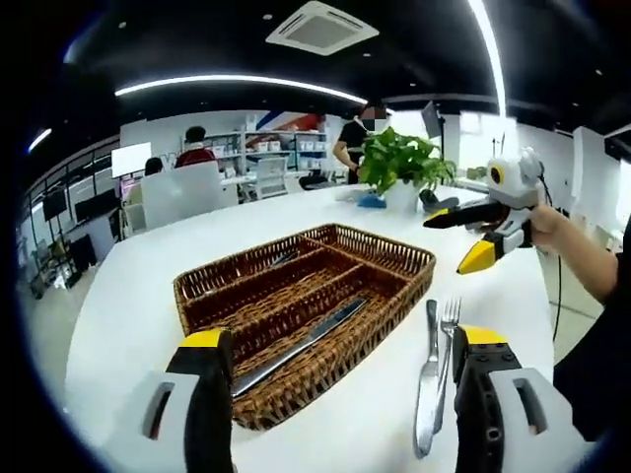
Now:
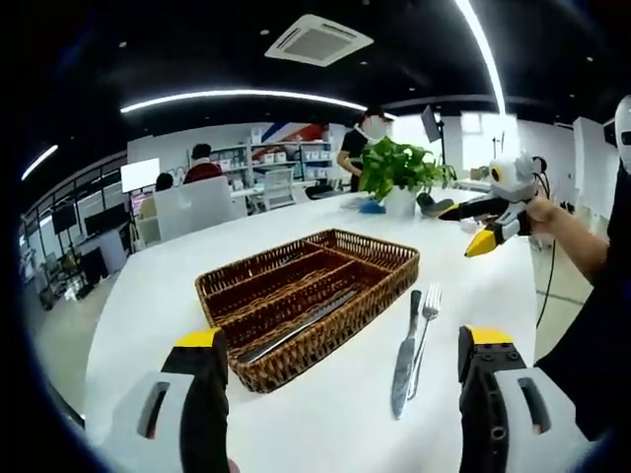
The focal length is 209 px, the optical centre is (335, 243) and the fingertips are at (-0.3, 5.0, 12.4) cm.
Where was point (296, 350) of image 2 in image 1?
[299, 384]
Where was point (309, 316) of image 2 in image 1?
[310, 331]
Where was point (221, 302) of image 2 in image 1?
[203, 309]
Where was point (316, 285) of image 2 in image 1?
[319, 293]
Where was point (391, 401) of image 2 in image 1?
[414, 435]
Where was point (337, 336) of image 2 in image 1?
[348, 360]
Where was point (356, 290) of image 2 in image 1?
[364, 298]
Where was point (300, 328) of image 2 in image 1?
[300, 348]
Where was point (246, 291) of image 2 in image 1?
[233, 296]
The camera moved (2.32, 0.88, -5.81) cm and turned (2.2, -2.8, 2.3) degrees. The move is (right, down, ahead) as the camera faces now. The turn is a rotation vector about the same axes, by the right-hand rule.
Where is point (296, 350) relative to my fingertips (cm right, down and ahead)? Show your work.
In image 1: (299, 384)
Lens distortion: too large to triangulate
Estimated depth ≈ 18.8 cm
Right of the camera ≈ -3.9 cm
Down from the camera ≈ 10.7 cm
From the fingertips = (right, down, depth) − fingertips = (-3.9, 10.7, 18.8) − (-0.3, 5.0, 12.4) = (-3.6, 5.7, 6.4) cm
Between the fingers? no
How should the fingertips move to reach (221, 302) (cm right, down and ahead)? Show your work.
In image 1: (203, 309)
Lens distortion: too large to triangulate
Estimated depth ≈ 28.3 cm
Right of the camera ≈ -17.8 cm
Down from the camera ≈ 9.2 cm
From the fingertips = (right, down, depth) − fingertips = (-17.8, 9.2, 28.3) − (-0.3, 5.0, 12.4) = (-17.5, 4.2, 15.9) cm
Between the fingers? no
